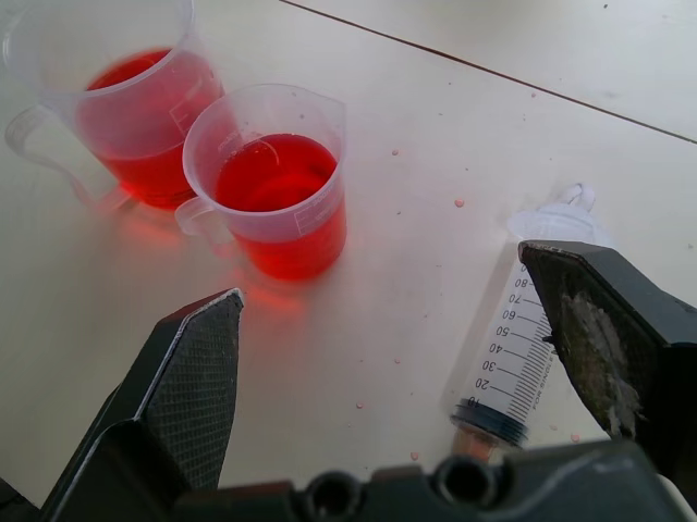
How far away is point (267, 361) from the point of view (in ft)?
0.785

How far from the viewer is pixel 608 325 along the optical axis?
69 mm

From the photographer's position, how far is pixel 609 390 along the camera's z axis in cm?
7.0

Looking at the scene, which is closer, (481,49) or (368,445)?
(368,445)

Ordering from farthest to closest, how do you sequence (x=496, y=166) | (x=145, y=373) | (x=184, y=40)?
(x=496, y=166) → (x=184, y=40) → (x=145, y=373)

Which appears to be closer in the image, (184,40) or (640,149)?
(184,40)

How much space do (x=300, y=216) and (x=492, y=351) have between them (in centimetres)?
13.3

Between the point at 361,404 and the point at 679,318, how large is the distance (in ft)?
0.612

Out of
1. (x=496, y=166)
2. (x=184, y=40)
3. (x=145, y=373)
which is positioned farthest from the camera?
(x=496, y=166)

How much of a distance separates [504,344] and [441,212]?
91 mm

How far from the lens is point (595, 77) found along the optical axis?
1.081 feet

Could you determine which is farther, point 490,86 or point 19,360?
point 490,86

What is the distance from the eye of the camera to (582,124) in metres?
0.310

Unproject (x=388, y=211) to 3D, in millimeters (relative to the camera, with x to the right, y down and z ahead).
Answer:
(29, -32, 278)

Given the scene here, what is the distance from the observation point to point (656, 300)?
0.214 feet

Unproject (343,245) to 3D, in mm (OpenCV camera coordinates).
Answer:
(1, -9, 263)

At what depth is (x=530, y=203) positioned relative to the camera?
28.2 cm

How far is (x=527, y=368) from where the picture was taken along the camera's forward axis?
0.236m

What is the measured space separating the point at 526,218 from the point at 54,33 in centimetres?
28.9

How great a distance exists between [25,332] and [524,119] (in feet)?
1.163

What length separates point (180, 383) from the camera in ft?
0.228

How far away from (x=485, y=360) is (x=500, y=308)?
33 mm

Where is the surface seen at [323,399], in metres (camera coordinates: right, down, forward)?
(-0.010, 0.075, 0.232)
